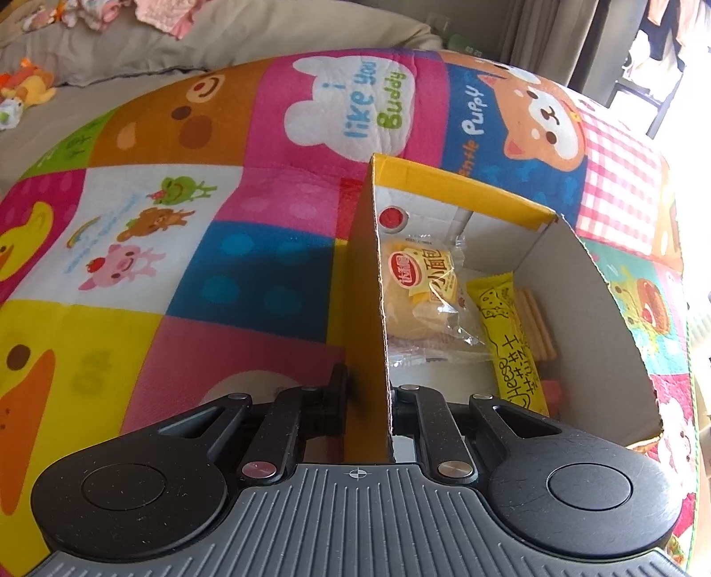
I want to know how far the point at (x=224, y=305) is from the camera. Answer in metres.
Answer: 0.188
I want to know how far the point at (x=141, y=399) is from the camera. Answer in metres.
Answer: 0.138
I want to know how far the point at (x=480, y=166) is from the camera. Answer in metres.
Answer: 0.322
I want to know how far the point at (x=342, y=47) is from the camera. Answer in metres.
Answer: 0.712
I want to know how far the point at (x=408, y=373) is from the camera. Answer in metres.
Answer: 0.190
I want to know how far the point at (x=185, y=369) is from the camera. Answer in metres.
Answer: 0.156
